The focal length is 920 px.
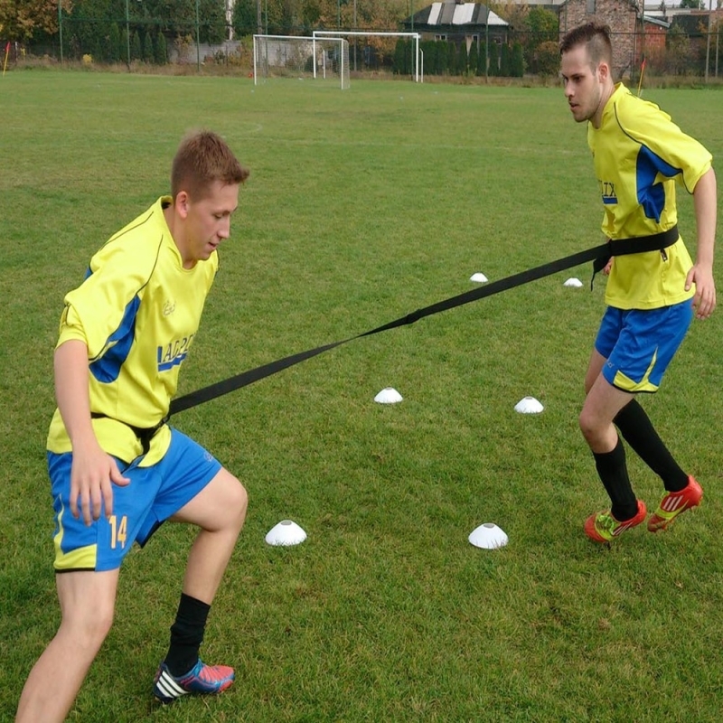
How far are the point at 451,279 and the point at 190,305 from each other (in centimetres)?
602

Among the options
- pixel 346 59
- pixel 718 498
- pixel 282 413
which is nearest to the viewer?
pixel 718 498

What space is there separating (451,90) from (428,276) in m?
35.5

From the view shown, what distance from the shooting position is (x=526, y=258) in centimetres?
981

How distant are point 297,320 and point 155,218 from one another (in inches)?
184

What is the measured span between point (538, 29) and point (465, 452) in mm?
64439

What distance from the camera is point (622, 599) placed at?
3.84 metres

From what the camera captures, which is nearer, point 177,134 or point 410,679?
point 410,679

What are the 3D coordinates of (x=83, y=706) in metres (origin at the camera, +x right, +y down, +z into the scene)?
(-0.97, 1.20, 3.21)

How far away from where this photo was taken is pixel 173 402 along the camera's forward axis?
329 cm

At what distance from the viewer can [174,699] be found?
3.25m

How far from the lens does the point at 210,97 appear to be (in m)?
31.7

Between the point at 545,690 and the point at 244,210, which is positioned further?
the point at 244,210

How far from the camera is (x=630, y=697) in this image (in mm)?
3264

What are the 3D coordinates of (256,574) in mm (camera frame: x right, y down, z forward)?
(-459, 928, 4020)

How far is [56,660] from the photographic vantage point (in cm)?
258

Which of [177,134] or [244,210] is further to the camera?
[177,134]

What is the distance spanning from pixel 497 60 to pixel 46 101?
1238 inches

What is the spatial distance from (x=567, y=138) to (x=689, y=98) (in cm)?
1757

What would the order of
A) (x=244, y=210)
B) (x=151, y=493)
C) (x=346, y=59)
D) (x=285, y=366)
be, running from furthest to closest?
1. (x=346, y=59)
2. (x=244, y=210)
3. (x=285, y=366)
4. (x=151, y=493)

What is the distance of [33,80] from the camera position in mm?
37312

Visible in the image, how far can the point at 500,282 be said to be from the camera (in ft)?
13.3

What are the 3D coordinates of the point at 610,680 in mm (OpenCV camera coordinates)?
(904, 1156, 3348)
